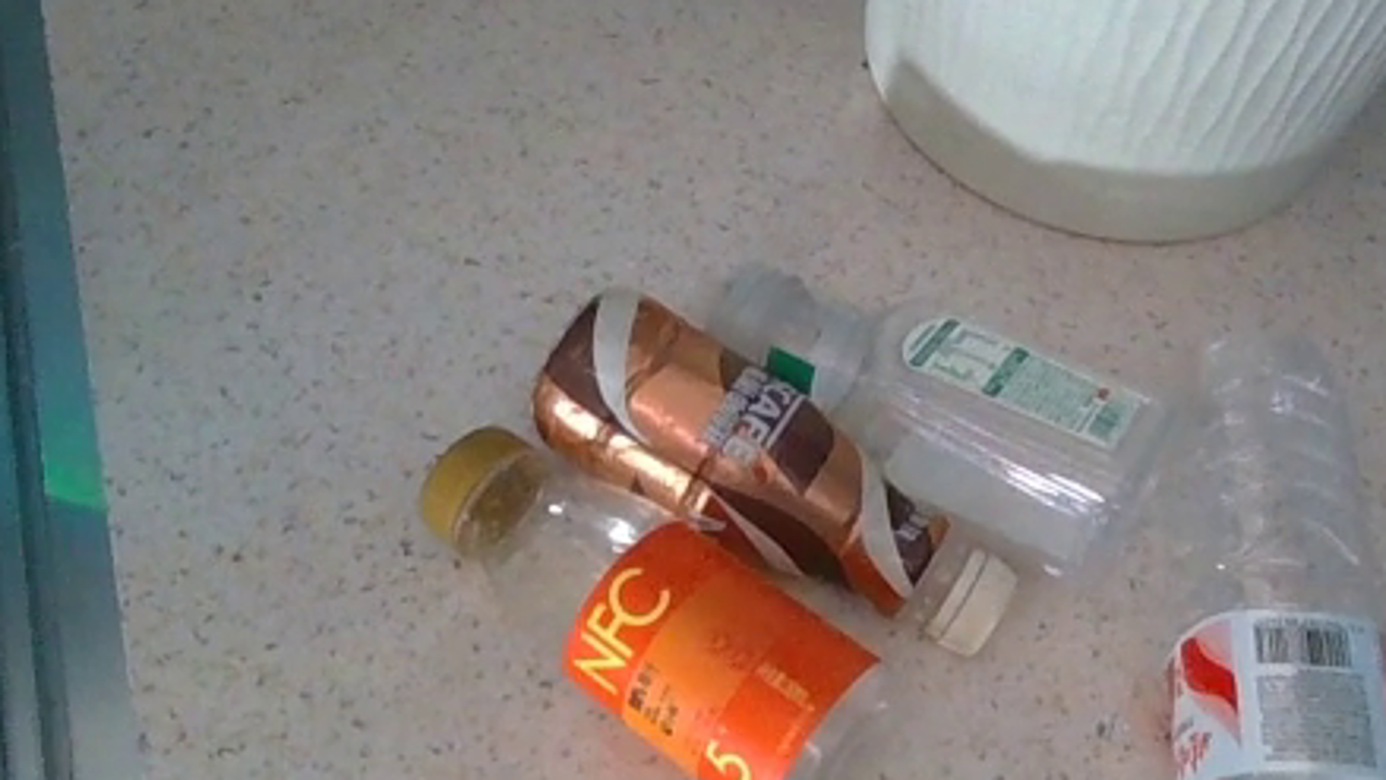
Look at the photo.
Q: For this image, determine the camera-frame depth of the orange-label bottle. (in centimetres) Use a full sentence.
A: The depth of the orange-label bottle is 34.1 centimeters.
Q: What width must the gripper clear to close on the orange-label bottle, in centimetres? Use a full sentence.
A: A grasp on the orange-label bottle requires a jaw opening of about 7.4 centimeters.
